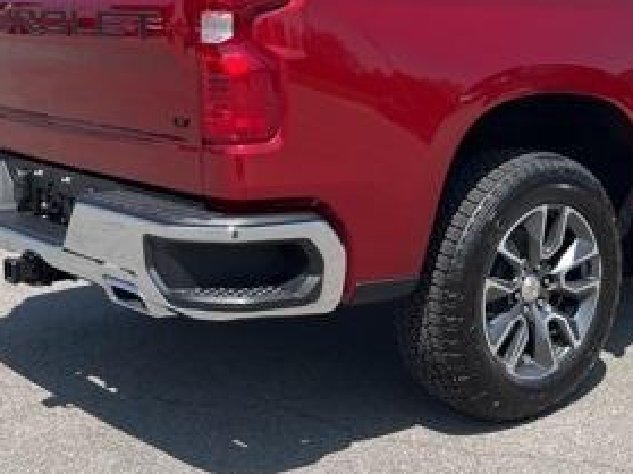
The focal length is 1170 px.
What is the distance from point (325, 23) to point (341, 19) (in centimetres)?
5

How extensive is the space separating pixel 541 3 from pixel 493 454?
4.58 feet

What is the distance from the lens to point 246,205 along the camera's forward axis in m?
3.09

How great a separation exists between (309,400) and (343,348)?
60 centimetres

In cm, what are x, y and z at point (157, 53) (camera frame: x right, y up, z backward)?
(-42, 49, -319)

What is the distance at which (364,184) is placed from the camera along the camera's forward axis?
323 centimetres

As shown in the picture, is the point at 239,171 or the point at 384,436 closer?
the point at 239,171

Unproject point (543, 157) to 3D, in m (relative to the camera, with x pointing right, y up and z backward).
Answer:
(0.73, 0.25, -3.69)

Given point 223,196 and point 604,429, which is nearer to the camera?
point 223,196

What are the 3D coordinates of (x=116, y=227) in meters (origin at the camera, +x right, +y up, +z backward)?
(-0.53, 0.03, -3.22)

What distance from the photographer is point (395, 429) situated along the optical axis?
3762 mm

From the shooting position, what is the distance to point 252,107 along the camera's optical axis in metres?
3.01

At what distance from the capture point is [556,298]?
385cm

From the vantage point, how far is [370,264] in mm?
3314

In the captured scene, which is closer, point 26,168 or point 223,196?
point 223,196

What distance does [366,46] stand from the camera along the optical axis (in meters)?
3.13

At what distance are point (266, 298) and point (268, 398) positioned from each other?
1.00 metres

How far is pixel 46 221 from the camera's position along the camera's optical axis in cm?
387

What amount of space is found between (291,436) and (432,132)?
42.5 inches

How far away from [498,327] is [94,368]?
158 cm

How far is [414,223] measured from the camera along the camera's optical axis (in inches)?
133
